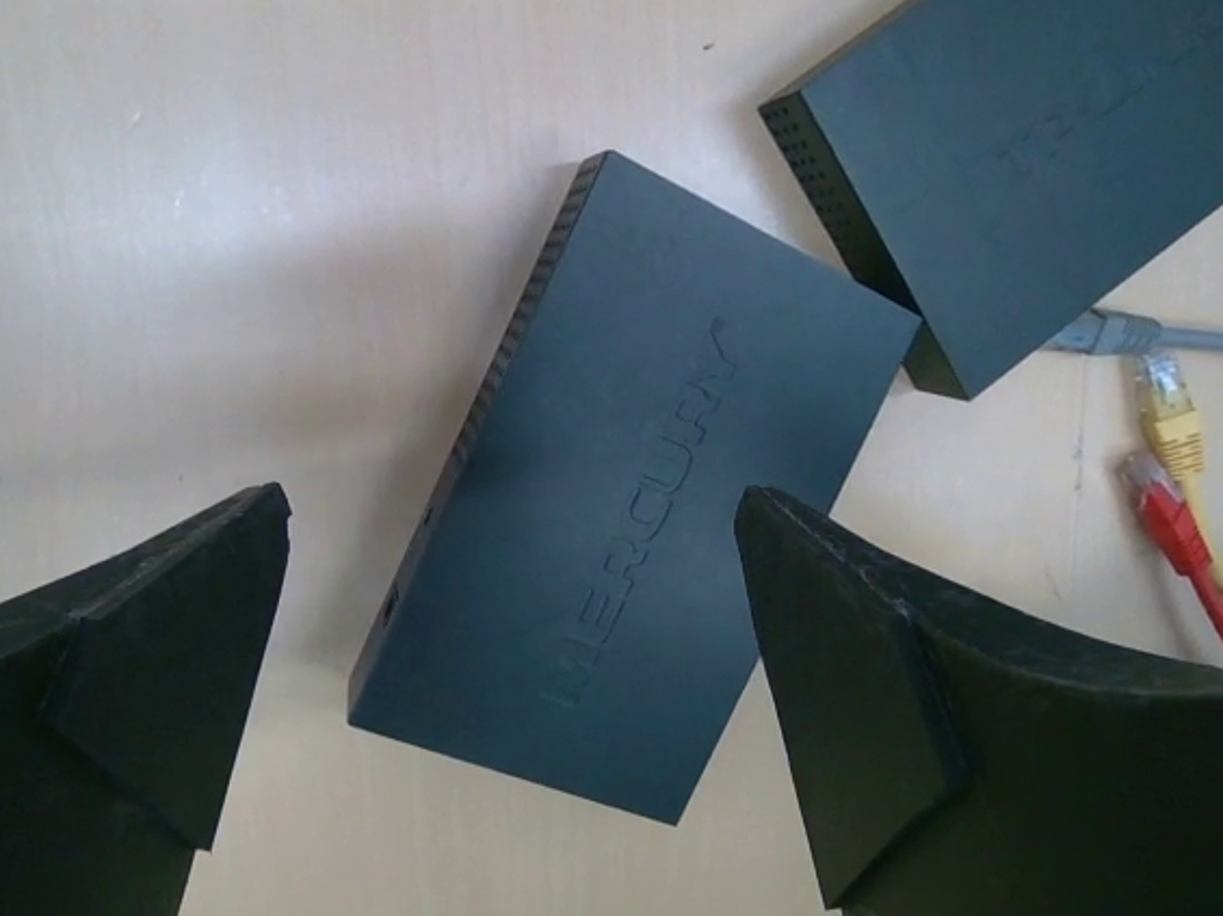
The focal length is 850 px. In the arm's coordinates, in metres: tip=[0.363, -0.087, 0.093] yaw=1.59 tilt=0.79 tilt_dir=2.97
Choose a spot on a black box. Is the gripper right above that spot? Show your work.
Black box: at (561, 644)
Going straight down, the gripper lands at: (474, 444)
Offset right in the image ≈ 0.023 m
Offset up in the image ≈ -0.054 m
Image right, in the arm's axes = (cos(yaw), sin(yaw)) = (cos(1.59), sin(1.59)) = (-0.019, 1.000)
Image up, in the arm's axes = (-sin(yaw), cos(yaw)) = (-1.000, -0.019)
Move = offset right * image right + offset up * image up = 0.023 * (-0.019, 1.000) + (-0.054) * (-1.000, -0.019) = (0.054, 0.024) m
Goal = tip + move = (0.363, -0.087) + (0.054, 0.024) = (0.417, -0.063) m
Distance to move = sqrt(0.054^2 + 0.024^2) = 0.059 m
Lined up (within 0.02 m)? 0.059 >= 0.02, so no
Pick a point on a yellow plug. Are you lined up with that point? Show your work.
Yellow plug: at (1172, 423)
Going straight down, the gripper lands at: (474, 444)
Offset right in the image ≈ 0.226 m
Offset up in the image ≈ -0.004 m
Image right, in the arm's axes = (cos(yaw), sin(yaw)) = (cos(1.59), sin(1.59)) = (-0.019, 1.000)
Image up, in the arm's axes = (-sin(yaw), cos(yaw)) = (-1.000, -0.019)
Move = offset right * image right + offset up * image up = 0.226 * (-0.019, 1.000) + (-0.004) * (-1.000, -0.019) = (0.000, 0.226) m
Goal = tip + move = (0.363, -0.087) + (0.000, 0.226) = (0.363, 0.139) m
Distance to move = sqrt(0.000^2 + 0.226^2) = 0.226 m
Lined up (within 0.02 m)? 0.226 >= 0.02, so no
